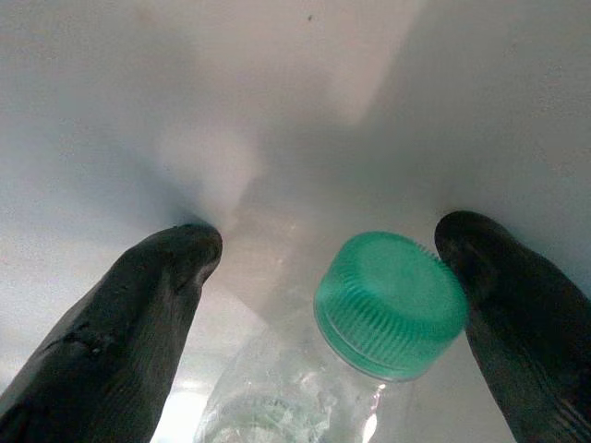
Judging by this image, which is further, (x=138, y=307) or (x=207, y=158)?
(x=207, y=158)

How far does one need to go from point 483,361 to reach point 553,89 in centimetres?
5.8

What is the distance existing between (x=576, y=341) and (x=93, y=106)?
0.333 ft

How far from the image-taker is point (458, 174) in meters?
0.089

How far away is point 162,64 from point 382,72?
4.5cm

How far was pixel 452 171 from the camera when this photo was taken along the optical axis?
0.088 meters

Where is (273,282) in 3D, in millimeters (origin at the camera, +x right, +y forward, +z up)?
(-7, 114, -20)

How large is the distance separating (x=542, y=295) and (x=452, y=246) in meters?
0.023

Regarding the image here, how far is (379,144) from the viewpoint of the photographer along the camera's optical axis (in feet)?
0.277

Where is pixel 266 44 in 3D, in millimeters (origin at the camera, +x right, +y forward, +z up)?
(-6, 71, 34)

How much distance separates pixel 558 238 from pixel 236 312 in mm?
93

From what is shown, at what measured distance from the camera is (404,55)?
0.237 feet

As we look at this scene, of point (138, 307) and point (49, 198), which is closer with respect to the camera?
point (138, 307)

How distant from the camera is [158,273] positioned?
0.069m

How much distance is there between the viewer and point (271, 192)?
0.095 m

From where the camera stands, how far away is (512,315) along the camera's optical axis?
0.068 m

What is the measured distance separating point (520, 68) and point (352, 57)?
0.034m

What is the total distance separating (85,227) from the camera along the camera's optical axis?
9.8 centimetres

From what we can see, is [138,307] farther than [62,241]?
No

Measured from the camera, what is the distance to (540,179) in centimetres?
8.7

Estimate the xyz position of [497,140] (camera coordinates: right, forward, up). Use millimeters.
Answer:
(46, 83, 17)
